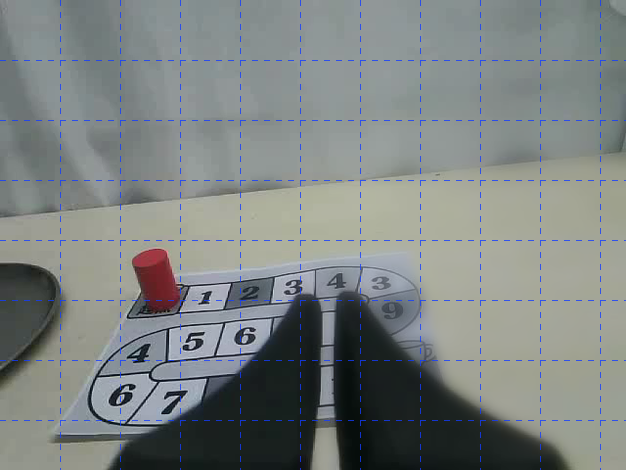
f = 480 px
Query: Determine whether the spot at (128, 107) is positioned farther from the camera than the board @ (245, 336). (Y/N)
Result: Y
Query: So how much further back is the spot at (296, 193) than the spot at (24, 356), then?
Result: by 26.0cm
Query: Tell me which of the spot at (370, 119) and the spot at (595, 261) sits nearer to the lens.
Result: Looks like the spot at (595, 261).
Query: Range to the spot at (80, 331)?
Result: Roughly 48.2cm from the viewpoint.
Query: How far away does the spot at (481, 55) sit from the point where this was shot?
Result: I'd estimate 64.9cm.
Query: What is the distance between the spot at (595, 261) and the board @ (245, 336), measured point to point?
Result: About 34.9cm apart.
